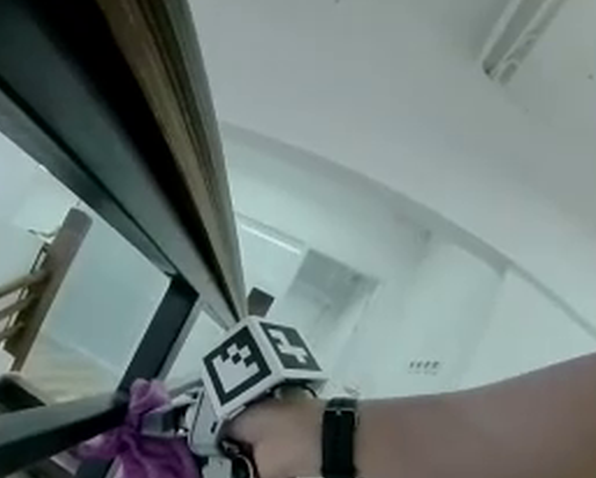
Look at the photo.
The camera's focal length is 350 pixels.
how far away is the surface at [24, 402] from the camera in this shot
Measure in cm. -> 153.9
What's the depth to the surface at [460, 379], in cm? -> 200.1
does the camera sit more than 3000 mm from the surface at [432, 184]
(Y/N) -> N
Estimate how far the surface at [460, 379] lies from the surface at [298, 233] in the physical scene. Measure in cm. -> 234.7
